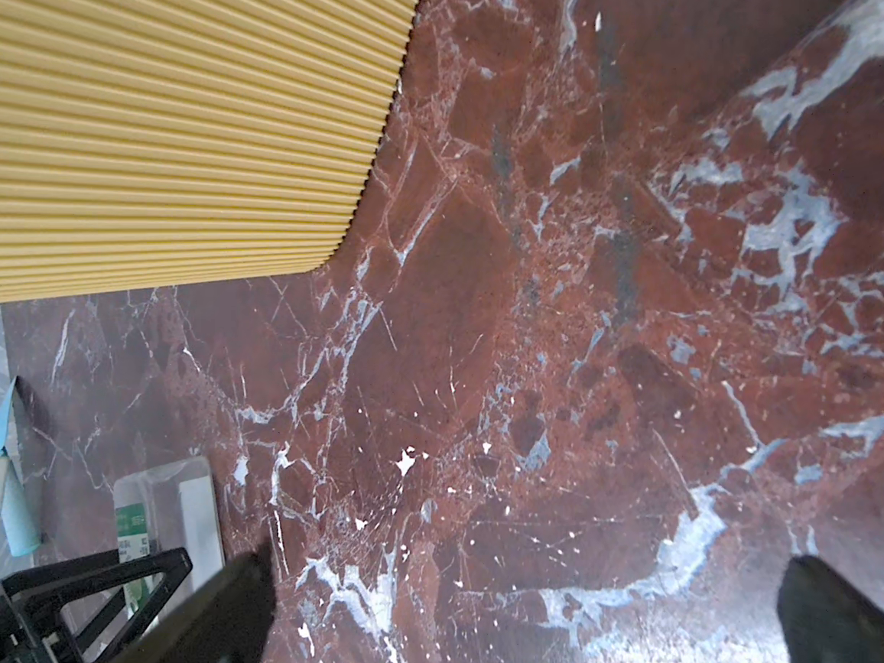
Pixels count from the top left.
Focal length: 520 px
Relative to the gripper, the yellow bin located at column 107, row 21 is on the left.
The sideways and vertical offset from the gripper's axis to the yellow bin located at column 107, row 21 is 12 centimeters left and 8 centimeters up.
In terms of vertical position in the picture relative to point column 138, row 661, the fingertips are further up.
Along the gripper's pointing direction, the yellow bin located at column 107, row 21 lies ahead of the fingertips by 10 centimeters.
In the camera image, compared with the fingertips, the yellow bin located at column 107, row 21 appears higher.
